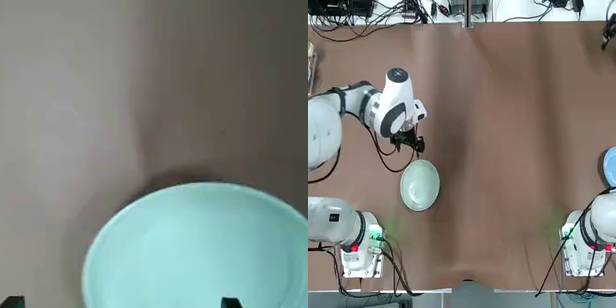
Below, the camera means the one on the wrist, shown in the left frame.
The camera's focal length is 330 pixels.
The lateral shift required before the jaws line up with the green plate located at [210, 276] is 65 mm to the right.
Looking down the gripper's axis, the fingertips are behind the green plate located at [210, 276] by 131 mm.
